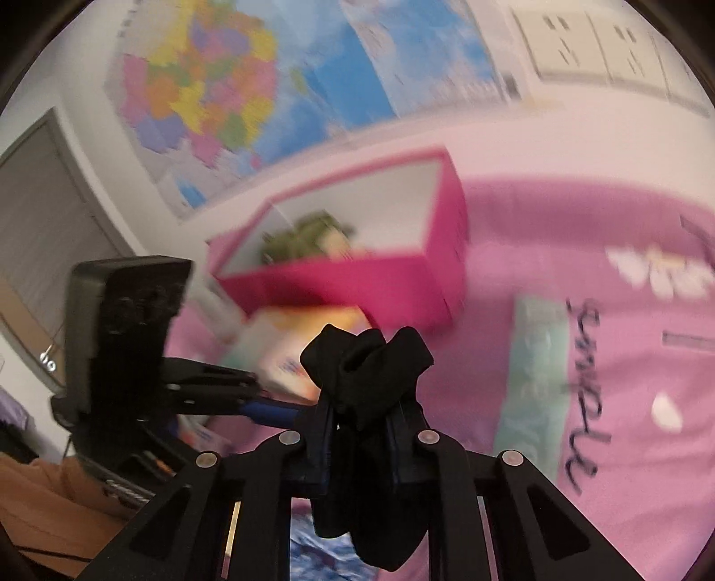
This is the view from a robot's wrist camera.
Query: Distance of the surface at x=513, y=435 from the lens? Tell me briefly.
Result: About 5.8 inches.
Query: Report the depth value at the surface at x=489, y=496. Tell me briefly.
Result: Depth: 2.5 inches.
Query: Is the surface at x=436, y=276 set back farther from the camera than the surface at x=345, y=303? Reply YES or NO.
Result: NO
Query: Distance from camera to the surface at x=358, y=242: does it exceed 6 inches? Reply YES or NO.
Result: YES
